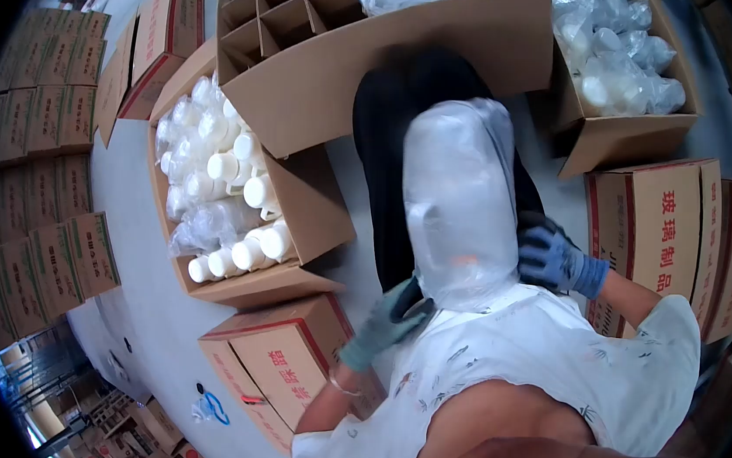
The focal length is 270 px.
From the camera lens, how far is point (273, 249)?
0.66 metres

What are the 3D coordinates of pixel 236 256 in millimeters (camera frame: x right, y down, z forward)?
(-367, 79, 697)

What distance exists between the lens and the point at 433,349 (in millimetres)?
283

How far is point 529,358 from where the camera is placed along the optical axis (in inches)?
7.36

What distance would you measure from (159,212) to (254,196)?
0.58m

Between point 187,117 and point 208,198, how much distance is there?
0.968 feet

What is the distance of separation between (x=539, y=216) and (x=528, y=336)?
183 millimetres

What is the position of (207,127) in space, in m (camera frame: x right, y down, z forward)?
(-0.470, -0.292, 0.645)

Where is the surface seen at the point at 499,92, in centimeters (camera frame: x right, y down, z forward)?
(25.6, -26.1, 42.1)

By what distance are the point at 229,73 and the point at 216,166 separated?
0.953 ft

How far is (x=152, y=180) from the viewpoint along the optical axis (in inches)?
32.11

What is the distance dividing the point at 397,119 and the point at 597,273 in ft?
1.25

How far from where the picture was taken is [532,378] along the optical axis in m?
0.16

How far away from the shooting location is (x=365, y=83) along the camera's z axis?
0.36 metres

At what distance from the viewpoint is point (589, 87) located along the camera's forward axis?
37.2 centimetres

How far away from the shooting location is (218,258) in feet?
2.38

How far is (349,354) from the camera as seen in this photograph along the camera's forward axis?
1.152ft

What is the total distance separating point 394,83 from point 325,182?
18.55 inches
